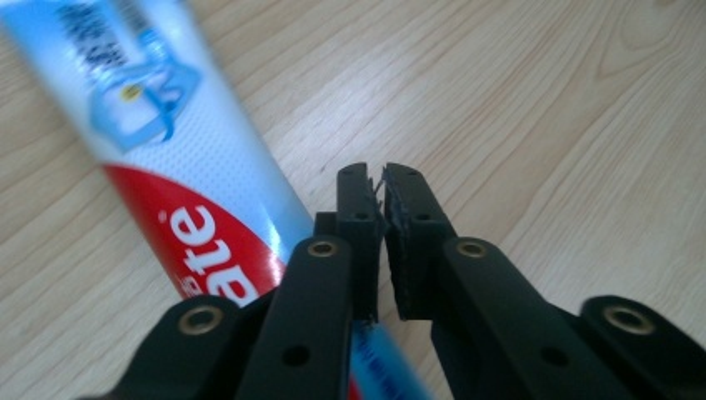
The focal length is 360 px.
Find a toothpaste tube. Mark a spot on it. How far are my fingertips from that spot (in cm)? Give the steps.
Where the fingertips would meet: pixel (385, 220), depth ≈ 11.2 cm
Toothpaste tube: pixel (115, 54), depth ≈ 9.7 cm
Forward = object depth − fingertip depth = 9.7 − 11.2 = -1.5 cm
Right of the fingertips ≈ -7.5 cm
Down from the fingertips ≈ -4.6 cm
Total distance = √(forward² + right² + down²) = √((-1.5)² + (-7.5)² + (-4.6)²) = 8.9 cm
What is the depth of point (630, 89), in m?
0.169
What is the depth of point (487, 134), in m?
0.147
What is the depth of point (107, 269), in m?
0.109
